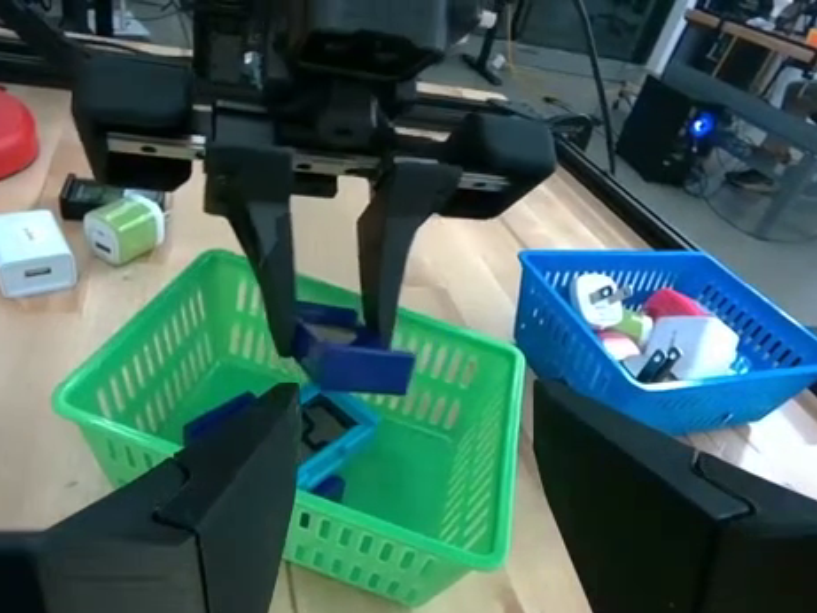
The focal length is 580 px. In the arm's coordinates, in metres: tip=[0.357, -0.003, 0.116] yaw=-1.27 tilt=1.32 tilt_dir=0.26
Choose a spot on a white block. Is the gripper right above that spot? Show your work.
White block: pixel (31, 252)
Going straight down, the gripper lands: below the picture
Error right in the picture ≈ -0.176 m
Error up in the picture ≈ 0.180 m
Picture right, in the arm's axes = (cos(yaw), sin(yaw)) = (cos(-1.27), sin(-1.27)) = (0.296, -0.955)
Picture up, in the arm's axes = (-sin(yaw), cos(yaw)) = (0.955, 0.296)
Move = error right × picture right + error up × picture up = -0.176 × (0.296, -0.955) + 0.180 × (0.955, 0.296) = (0.120, 0.221) m
Goal = tip + move = (0.357, -0.003) + (0.120, 0.221) = (0.477, 0.218) m
Length of the move = √(0.120² + 0.221²) = 0.251 m
Lined up (within 0.02 m)? 0.251 ≥ 0.02, so no
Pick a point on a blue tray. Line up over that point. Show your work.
Blue tray: pixel (706, 385)
Going straight down, the gripper lands: below the picture
Error right in the picture ≈ 0.160 m
Error up in the picture ≈ 0.125 m
Picture right, in the arm's axes = (cos(yaw), sin(yaw)) = (cos(-1.27), sin(-1.27)) = (0.296, -0.955)
Picture up, in the arm's axes = (-sin(yaw), cos(yaw)) = (0.955, 0.296)
Move = error right × picture right + error up × picture up = 0.160 × (0.296, -0.955) + 0.125 × (0.955, 0.296) = (0.167, -0.116) m
Goal = tip + move = (0.357, -0.003) + (0.167, -0.116) = (0.524, -0.119) m
Length of the move = √(0.167² + (-0.116)²) = 0.203 m
Lined up before moving (within 0.02 m)? 0.203 ≥ 0.02, so no
